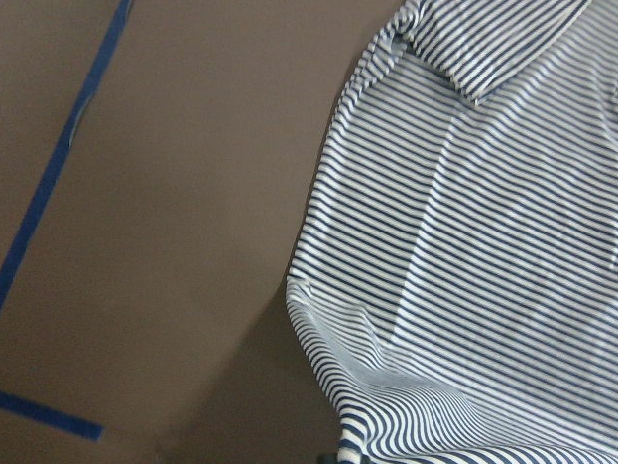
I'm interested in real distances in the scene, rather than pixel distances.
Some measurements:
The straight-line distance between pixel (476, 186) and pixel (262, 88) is 16.9 centimetres.
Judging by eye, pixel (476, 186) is 33.6 centimetres from the camera.
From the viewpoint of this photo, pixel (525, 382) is 32.4 centimetres away.
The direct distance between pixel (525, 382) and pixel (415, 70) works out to 23.7 centimetres.
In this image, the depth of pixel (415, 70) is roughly 34.0 centimetres.
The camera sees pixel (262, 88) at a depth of 32.5 centimetres.
